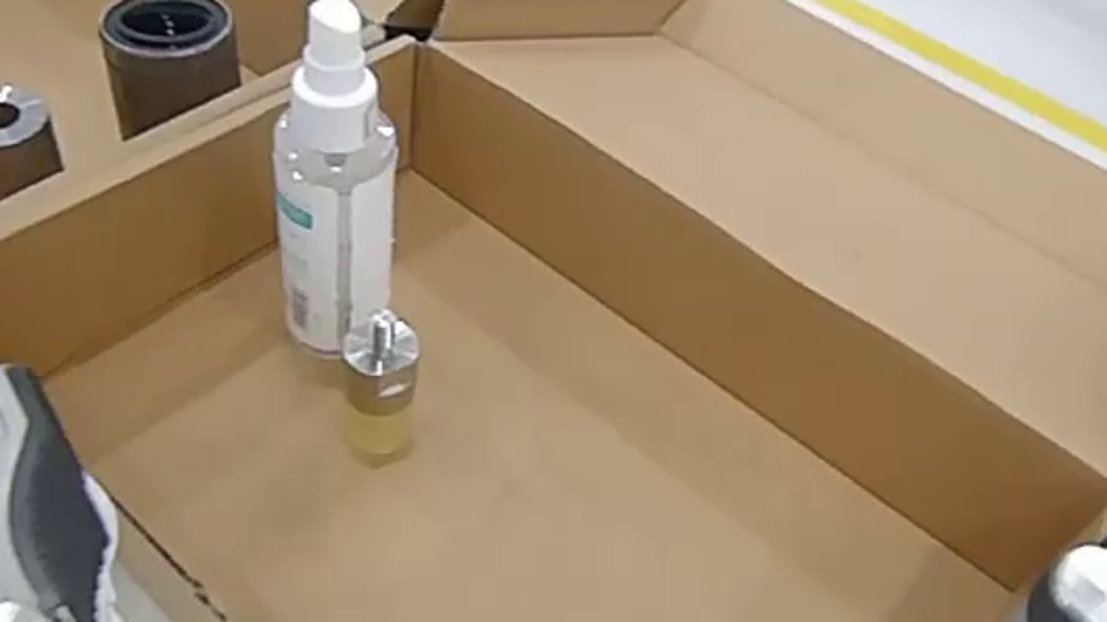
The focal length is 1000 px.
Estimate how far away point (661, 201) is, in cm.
38.8
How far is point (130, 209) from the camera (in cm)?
35.1
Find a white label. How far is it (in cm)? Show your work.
Location: (331, 230)
Edge pixels: (283, 261), (389, 261)
Apparent span = 389 - 283 = 106 px
Real span: about 3.7 cm
Depth = focal length * real span / apparent span = 1000 * 3.7 / 106 = 34.9 cm
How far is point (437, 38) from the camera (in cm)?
42.8
